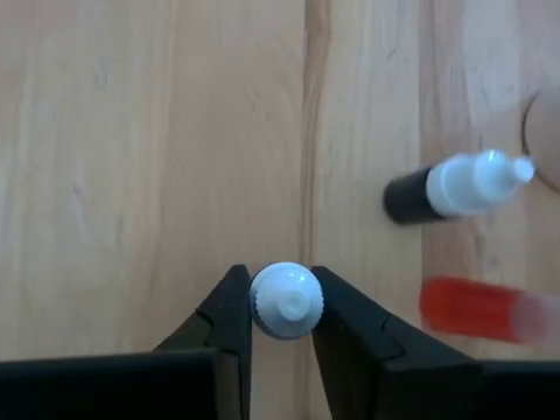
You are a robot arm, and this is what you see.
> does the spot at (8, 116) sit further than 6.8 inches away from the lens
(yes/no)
no
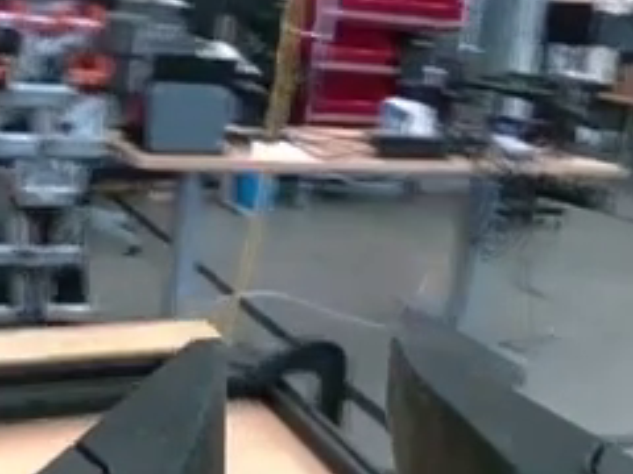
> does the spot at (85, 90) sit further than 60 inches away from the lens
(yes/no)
yes
